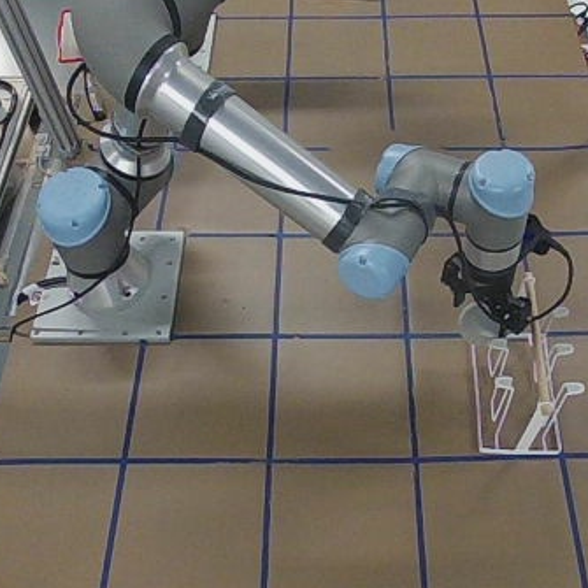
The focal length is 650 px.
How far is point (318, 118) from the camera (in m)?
1.467
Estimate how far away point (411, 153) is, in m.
0.810
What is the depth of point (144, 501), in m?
1.031
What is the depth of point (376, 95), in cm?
150.6
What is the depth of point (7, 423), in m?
1.095
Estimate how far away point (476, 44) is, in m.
1.598
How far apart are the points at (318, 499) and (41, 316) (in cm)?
61.5
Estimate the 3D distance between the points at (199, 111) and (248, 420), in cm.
53.9
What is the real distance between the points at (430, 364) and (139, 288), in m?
0.549
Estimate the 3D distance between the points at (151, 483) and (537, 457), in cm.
62.9
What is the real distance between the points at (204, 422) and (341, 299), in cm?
34.3
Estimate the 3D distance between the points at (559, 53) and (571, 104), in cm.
17.9
